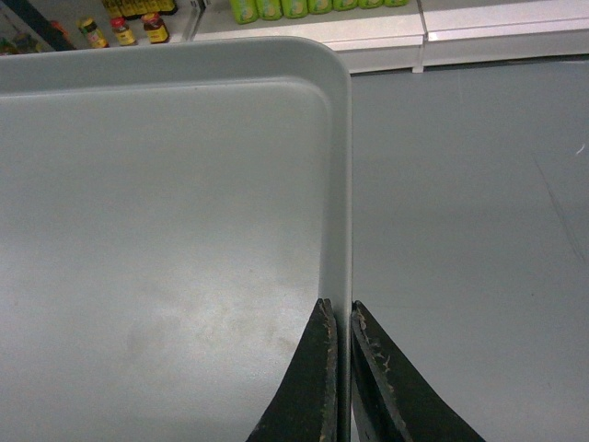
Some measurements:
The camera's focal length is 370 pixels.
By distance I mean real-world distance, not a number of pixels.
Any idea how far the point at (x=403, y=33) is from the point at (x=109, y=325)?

Roughly 141.6 cm.

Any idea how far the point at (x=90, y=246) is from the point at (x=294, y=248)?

Roughly 7.1 cm.

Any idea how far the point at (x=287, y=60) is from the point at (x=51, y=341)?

Roughly 12.9 cm.

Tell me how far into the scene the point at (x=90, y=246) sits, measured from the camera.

12.6 cm, roughly.

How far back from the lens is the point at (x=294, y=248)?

11.7 cm or so.

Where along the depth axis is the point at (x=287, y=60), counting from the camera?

Close to 14.8 cm.

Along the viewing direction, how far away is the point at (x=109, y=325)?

It's about 11.1 cm away.

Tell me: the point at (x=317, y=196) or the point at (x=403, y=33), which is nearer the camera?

The point at (x=317, y=196), by the look of it.

